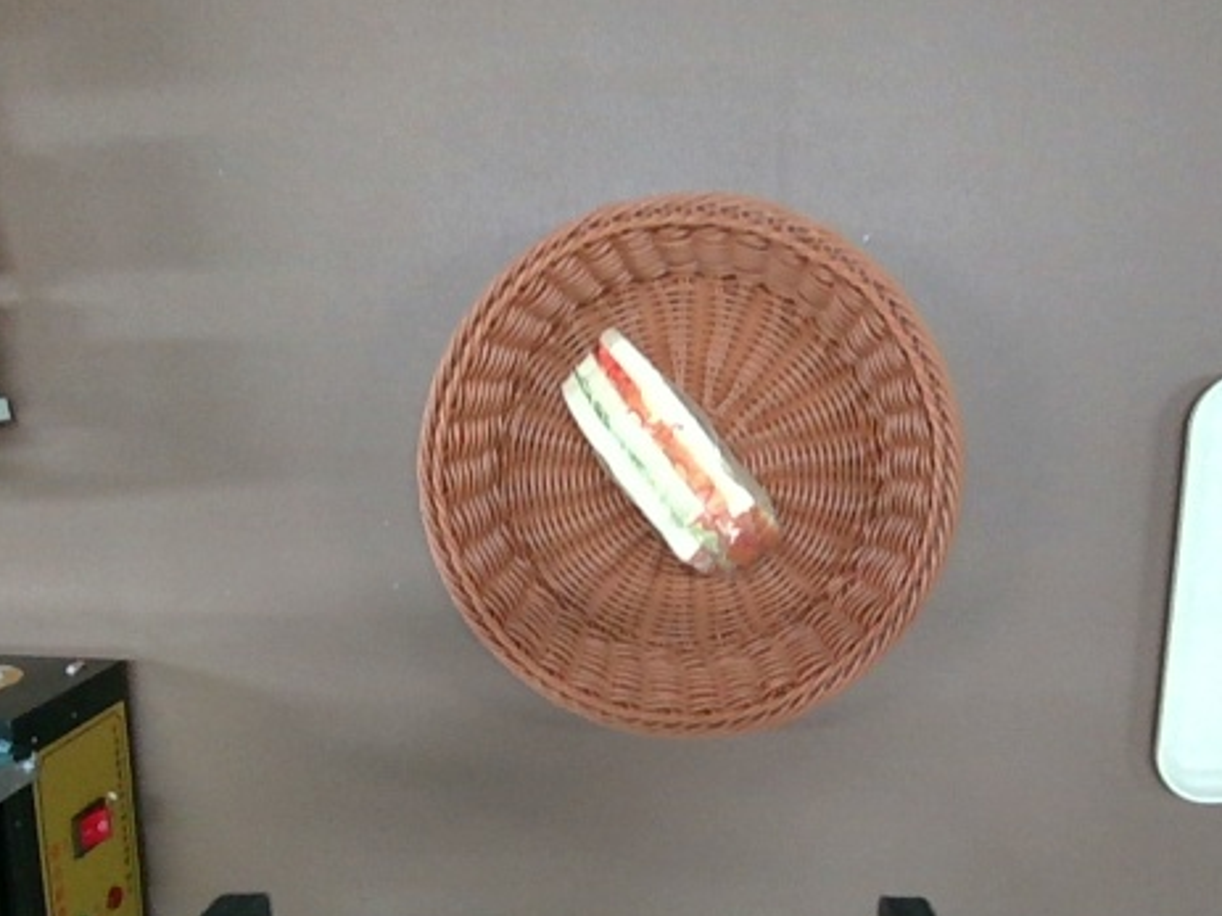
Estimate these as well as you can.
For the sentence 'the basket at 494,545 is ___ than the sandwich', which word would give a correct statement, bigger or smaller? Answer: bigger
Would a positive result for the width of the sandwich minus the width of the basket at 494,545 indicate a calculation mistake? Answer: yes
